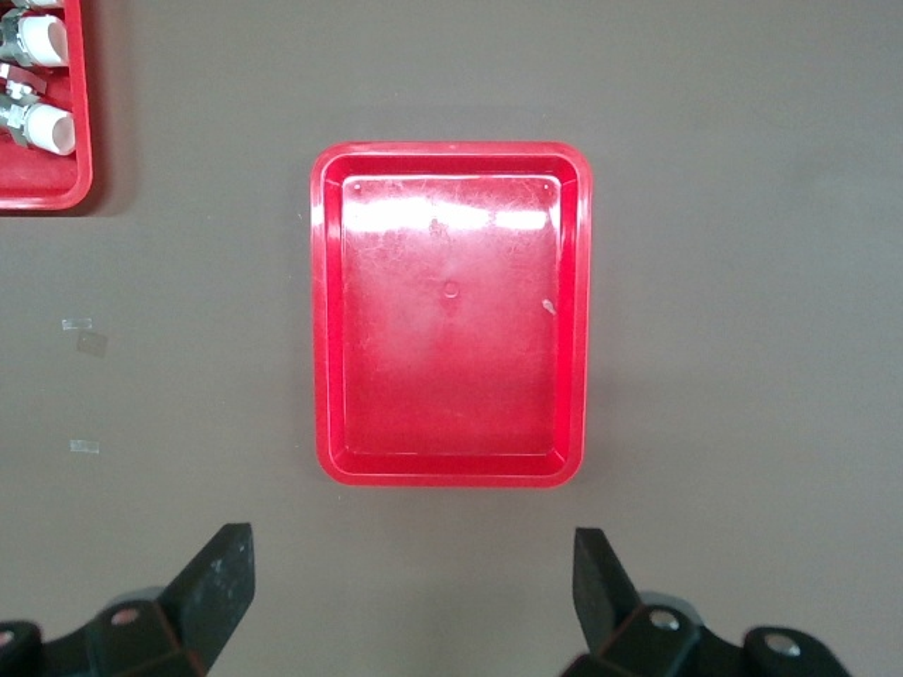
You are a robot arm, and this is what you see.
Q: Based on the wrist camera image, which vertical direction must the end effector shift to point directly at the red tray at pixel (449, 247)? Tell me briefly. Up in the wrist-cam view.
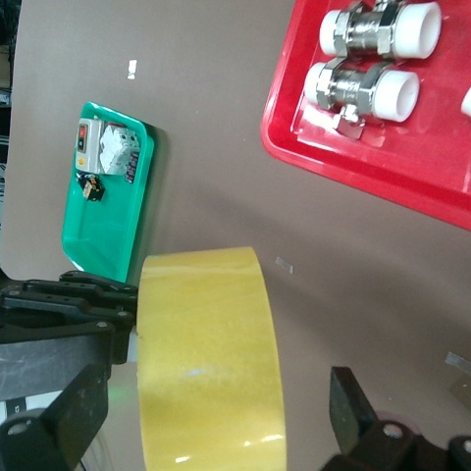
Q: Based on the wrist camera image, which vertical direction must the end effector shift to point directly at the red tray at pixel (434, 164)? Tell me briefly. Up in the wrist-cam view.
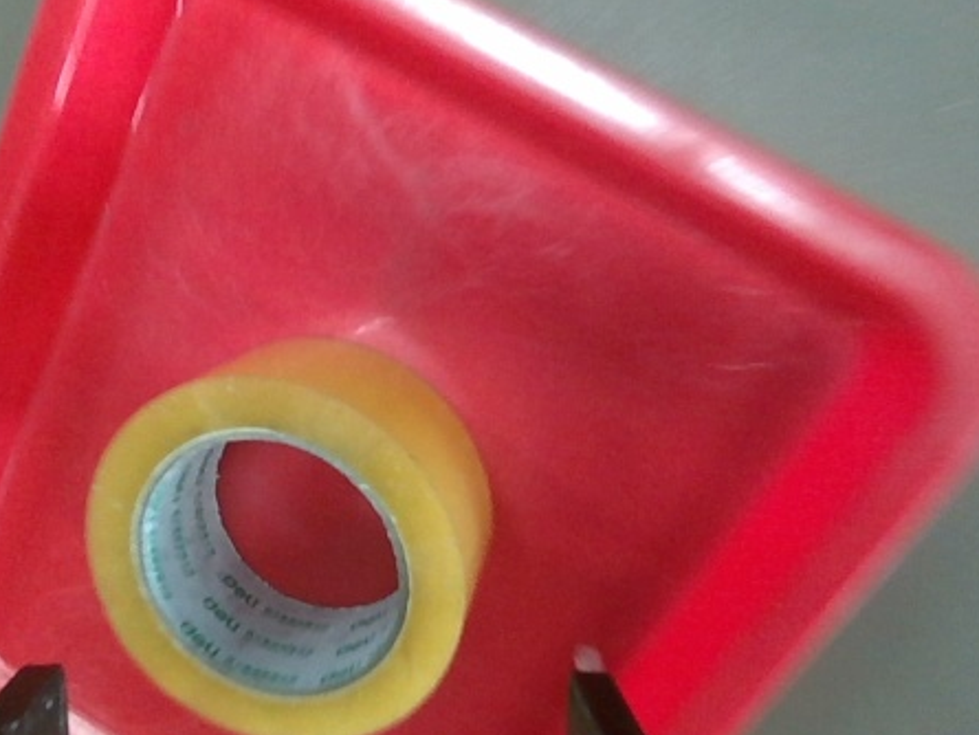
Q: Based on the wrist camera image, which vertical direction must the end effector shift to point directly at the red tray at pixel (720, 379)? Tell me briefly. Up in the wrist-cam view.
